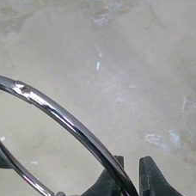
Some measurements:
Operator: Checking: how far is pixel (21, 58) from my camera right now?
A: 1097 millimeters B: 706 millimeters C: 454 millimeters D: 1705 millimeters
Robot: C
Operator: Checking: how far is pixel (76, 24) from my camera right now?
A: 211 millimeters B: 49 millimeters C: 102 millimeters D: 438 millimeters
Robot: D
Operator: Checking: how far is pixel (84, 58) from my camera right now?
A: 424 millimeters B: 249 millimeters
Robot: A
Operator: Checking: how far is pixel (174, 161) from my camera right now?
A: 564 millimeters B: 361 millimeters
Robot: B
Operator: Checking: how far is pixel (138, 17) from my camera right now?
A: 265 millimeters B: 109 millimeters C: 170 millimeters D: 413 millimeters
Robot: D
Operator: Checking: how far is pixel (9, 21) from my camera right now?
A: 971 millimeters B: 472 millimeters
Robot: B
